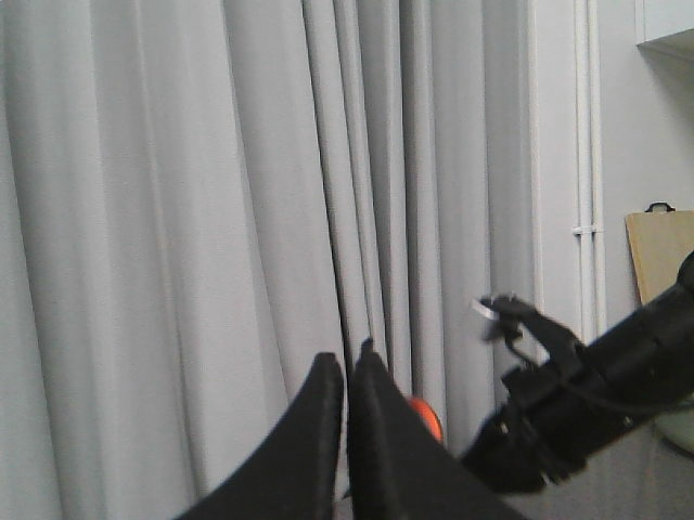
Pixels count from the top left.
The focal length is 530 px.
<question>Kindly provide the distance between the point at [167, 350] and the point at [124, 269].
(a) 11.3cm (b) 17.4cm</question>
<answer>a</answer>
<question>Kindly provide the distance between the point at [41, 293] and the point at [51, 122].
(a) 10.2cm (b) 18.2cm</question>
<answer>b</answer>
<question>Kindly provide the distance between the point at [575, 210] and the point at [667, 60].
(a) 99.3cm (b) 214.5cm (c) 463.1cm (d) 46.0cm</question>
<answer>d</answer>
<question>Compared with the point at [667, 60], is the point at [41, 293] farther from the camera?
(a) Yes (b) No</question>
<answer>b</answer>
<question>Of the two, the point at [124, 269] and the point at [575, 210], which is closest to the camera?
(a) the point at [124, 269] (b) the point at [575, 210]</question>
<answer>a</answer>
